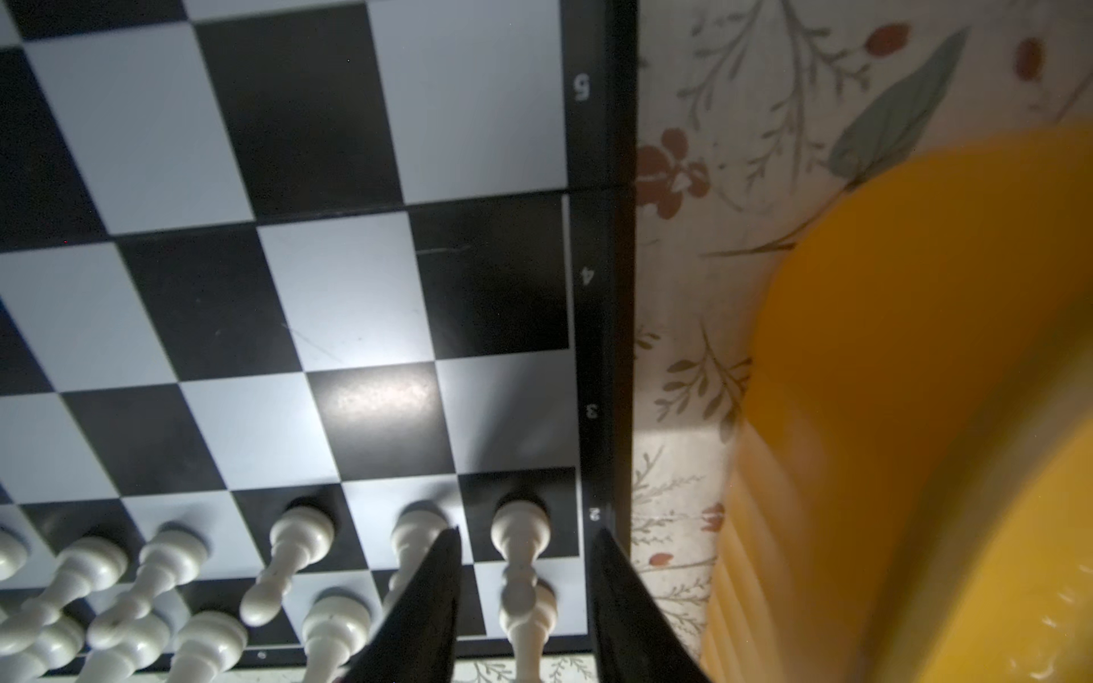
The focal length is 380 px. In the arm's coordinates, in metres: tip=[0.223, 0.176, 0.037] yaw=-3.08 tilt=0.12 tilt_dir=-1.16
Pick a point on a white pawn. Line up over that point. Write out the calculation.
White pawn: at (520, 519)
Where the gripper would land: (524, 542)
Error right in the picture ≈ -0.001 m
Error up in the picture ≈ 0.000 m
Picture right, in the arm's axes = (cos(yaw), sin(yaw)) = (cos(-3.08), sin(-3.08)) = (-0.998, -0.062)
Picture up, in the arm's axes = (-sin(yaw), cos(yaw)) = (0.062, -0.998)
Move = error right × picture right + error up × picture up = -0.001 × (-0.998, -0.062) + 0.000 × (0.062, -0.998) = (0.001, 0.000) m
New position = tip + move = (0.223, 0.176) + (0.001, 0.000) = (0.224, 0.176) m
Distance to move = √(0.001² + 0.000²) = 0.001 m
Lined up already (within 0.02 m)? 0.001 < 0.02, so yes
